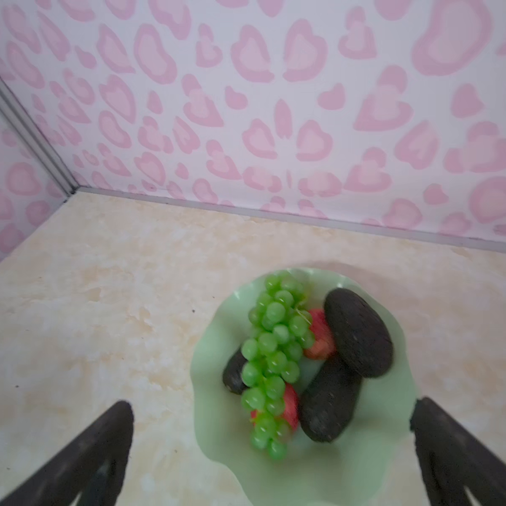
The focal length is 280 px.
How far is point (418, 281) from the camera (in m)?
0.39
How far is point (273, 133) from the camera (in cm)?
44.1
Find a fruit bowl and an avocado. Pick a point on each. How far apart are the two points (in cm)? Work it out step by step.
Fruit bowl: pixel (337, 471), depth: about 26.0 cm
Avocado: pixel (362, 336), depth: about 27.6 cm
Offset across the image: about 11.6 cm
Depth offset = 27.6 - 26.0 = 1.6 cm
Straight-line distance = sqrt(offset across the image^2 + depth offset^2) = sqrt(11.6^2 + 1.6^2) = 11.7 cm
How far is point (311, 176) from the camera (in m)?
0.47
